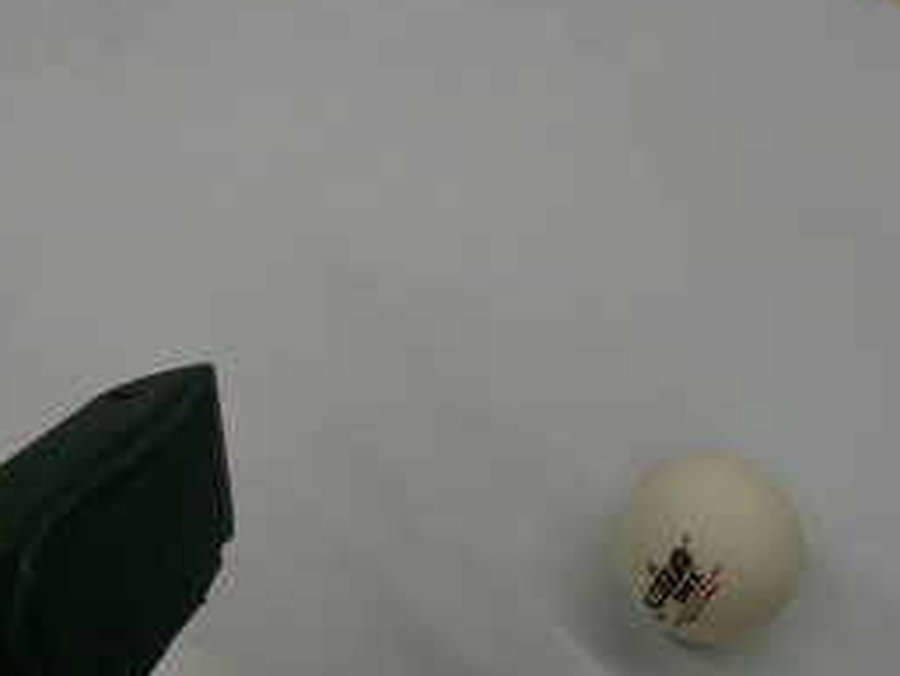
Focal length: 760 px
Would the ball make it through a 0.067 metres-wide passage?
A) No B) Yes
B) Yes
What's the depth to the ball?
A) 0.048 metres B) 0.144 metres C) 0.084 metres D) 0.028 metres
B) 0.144 metres
